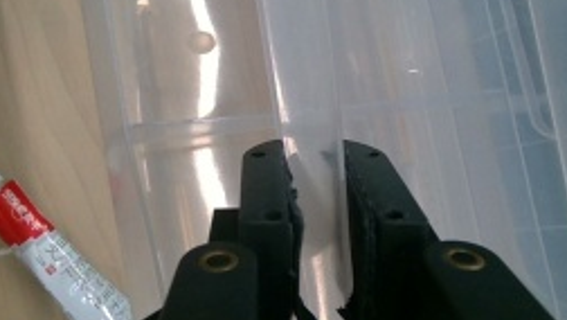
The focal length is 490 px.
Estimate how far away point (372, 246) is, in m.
0.079
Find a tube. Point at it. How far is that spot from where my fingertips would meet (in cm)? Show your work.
Where the fingertips would meet: pixel (307, 175), depth ≈ 11.2 cm
Tube: pixel (95, 307), depth ≈ 23.4 cm
Forward = object depth − fingertip depth = 23.4 − 11.2 = 12.2 cm
Right of the fingertips ≈ -9.2 cm
Down from the fingertips ≈ 7.1 cm
Distance = √(forward² + right² + down²) = √(12.2² + (-9.2)² + 7.1²) = 16.8 cm
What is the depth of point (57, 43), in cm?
25.8
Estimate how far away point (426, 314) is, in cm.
7.0
